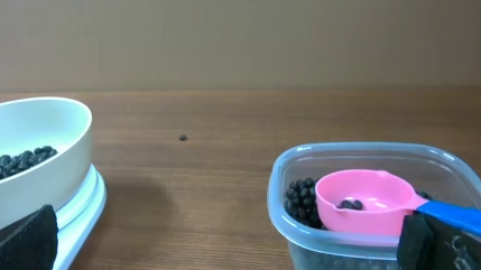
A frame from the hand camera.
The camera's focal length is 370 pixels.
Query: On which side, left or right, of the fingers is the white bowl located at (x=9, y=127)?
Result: left
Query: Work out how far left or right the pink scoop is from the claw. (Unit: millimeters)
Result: 125 mm right
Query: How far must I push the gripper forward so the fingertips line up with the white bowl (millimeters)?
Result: about 276 mm
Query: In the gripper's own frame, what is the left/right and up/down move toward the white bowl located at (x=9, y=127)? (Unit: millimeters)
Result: 250 mm left, 125 mm down
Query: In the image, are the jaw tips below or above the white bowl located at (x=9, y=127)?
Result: below
